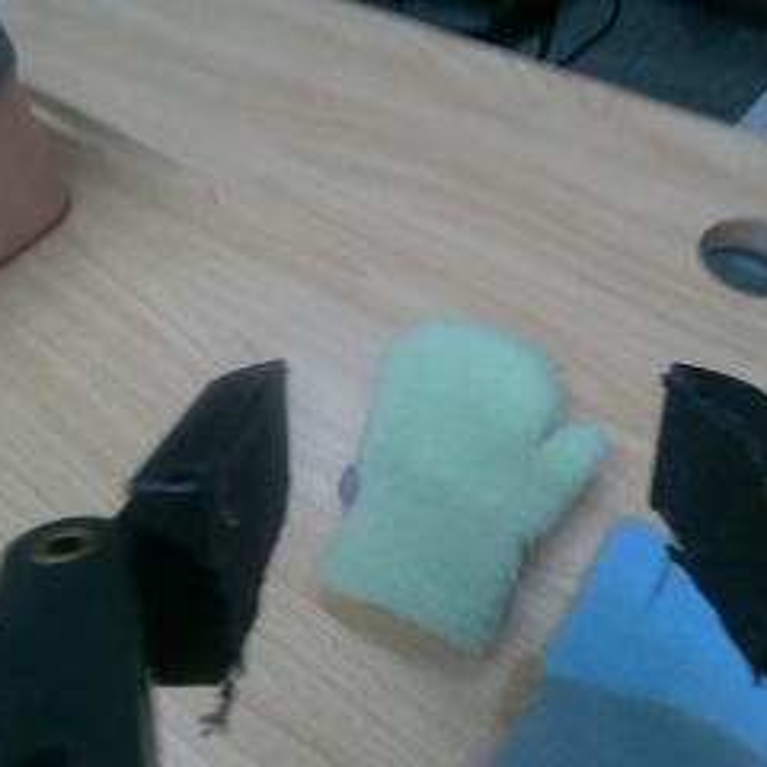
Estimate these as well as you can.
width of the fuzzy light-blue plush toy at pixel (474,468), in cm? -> 6.9 centimeters
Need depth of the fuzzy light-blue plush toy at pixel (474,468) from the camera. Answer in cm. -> 23.1 centimeters
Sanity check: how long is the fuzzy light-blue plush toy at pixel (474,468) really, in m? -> 0.102 meters
